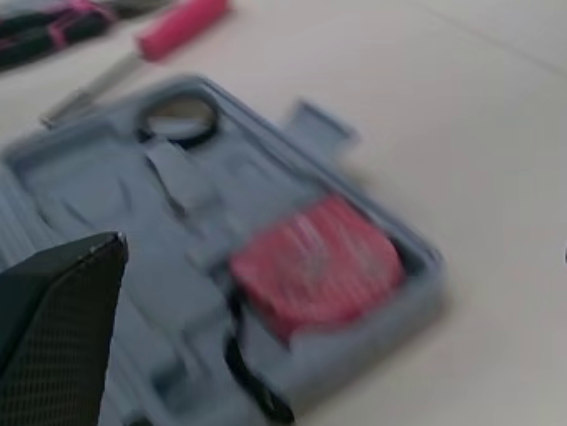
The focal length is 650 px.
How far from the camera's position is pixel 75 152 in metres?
0.33

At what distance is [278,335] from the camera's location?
0.743 feet

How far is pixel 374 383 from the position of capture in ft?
0.69

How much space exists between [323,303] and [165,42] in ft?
0.82

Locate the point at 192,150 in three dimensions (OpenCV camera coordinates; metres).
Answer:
(-0.044, -0.030, 0.315)

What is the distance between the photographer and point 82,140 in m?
0.33

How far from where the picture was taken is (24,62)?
0.43m

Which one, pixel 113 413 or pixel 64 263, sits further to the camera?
pixel 113 413

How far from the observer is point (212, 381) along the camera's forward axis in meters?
0.21

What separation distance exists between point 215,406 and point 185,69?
0.25 m

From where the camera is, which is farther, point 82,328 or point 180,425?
point 180,425

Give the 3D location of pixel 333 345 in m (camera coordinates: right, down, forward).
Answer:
(0.016, 0.043, 0.213)

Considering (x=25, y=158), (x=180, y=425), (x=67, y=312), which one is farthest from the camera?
(x=25, y=158)

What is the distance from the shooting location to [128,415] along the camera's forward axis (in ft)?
0.67

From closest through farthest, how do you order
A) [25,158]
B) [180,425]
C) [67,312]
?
1. [67,312]
2. [180,425]
3. [25,158]

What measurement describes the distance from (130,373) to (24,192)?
13.1 centimetres

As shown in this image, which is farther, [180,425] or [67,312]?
[180,425]

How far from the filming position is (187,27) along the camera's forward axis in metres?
0.42

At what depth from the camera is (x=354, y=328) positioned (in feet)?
0.71

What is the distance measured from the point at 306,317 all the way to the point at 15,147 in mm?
186

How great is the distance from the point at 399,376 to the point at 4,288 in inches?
6.24

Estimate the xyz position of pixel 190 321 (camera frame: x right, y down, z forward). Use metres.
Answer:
(-0.034, 0.039, 0.236)

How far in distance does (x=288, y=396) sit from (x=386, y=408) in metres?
0.03
